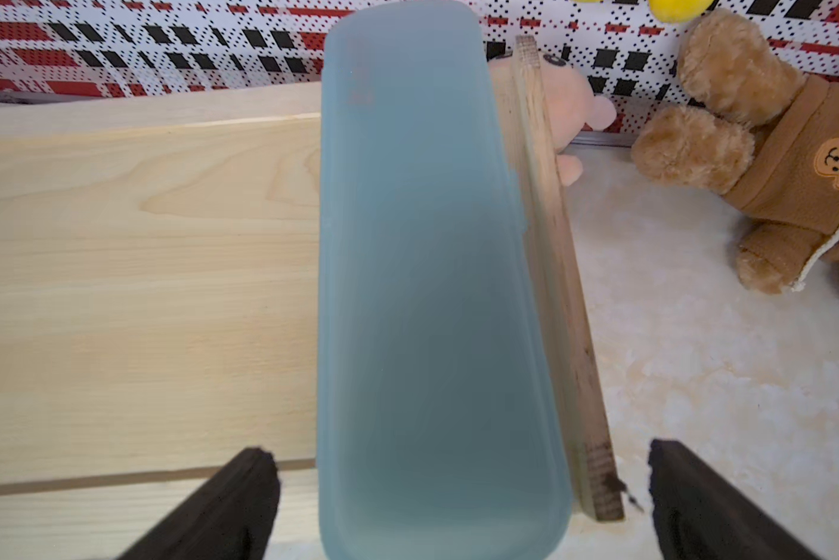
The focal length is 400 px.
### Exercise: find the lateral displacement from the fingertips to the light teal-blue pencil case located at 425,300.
left 1.2 centimeters

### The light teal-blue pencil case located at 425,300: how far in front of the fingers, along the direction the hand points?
6.3 centimeters

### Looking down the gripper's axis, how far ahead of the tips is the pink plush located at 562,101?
32.2 centimeters

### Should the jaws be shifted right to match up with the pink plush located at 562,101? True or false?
true

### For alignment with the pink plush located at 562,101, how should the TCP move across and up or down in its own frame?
right 9.4 centimeters, up 3.6 centimeters

